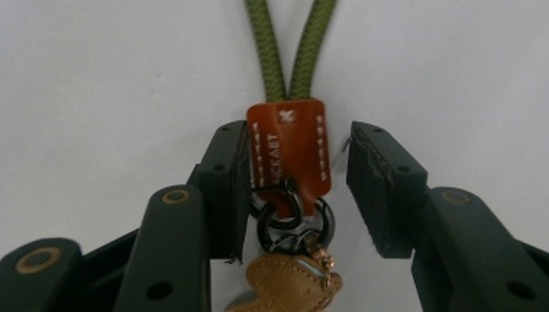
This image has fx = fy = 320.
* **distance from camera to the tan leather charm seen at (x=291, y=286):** 11.1 centimetres
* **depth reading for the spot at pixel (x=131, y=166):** 11.3 centimetres
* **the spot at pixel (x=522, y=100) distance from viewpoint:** 11.8 centimetres
